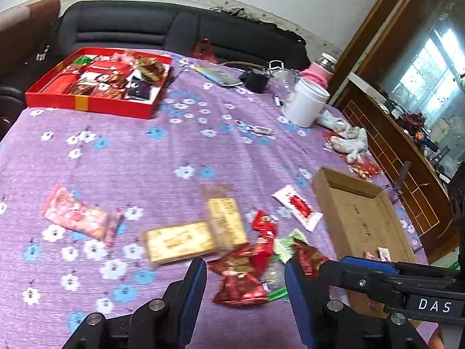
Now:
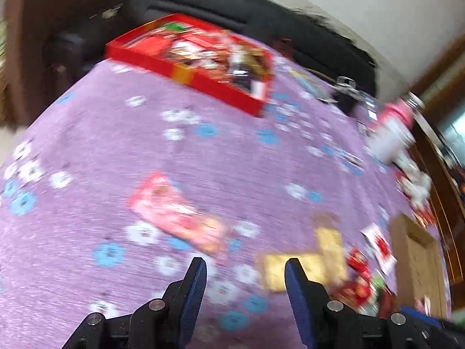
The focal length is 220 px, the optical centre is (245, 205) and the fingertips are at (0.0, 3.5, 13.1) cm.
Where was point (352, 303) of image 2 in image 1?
[245, 263]
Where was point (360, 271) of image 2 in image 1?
[264, 232]
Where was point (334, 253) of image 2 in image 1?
[225, 219]
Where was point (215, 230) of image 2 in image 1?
[97, 218]
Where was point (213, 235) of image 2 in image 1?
[96, 222]
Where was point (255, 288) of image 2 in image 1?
[142, 262]
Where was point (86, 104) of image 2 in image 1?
[12, 149]
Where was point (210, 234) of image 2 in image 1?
[94, 221]
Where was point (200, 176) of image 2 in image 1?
[94, 180]
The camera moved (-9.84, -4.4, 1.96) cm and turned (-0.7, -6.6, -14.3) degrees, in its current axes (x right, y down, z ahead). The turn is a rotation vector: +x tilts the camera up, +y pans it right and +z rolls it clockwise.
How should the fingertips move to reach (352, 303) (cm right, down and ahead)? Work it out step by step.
Same point in image 1: (245, 263)
Lens distortion: too large to triangulate
Depth ~ 18.7 cm
Right of the camera ~ 10.9 cm
Down from the camera ~ 9.9 cm
From the fingertips = (right, down, depth) - fingertips = (10.9, 9.9, 18.7) - (0.0, 3.5, 13.1) = (10.9, 6.4, 5.6) cm
Would the fingertips close on that exact spot? no
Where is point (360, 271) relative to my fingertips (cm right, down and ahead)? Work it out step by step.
Same point in image 1: (264, 232)
Lens distortion: too large to triangulate
Depth ~ 24.8 cm
Right of the camera ~ 15.0 cm
Down from the camera ~ 8.6 cm
From the fingertips = (right, down, depth) - fingertips = (15.0, 8.6, 24.8) - (0.0, 3.5, 13.1) = (15.0, 5.1, 11.7) cm
Would the fingertips close on that exact spot? no
